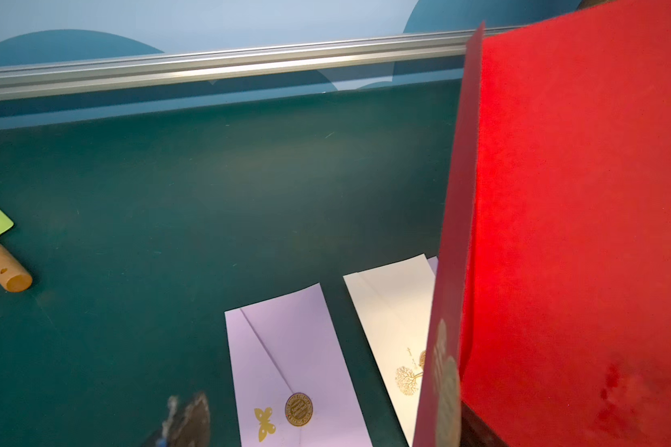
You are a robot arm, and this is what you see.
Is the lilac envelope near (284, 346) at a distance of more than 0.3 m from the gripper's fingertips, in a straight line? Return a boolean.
false

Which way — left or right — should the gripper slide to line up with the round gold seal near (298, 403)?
left

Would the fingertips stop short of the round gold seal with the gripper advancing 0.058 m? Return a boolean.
true

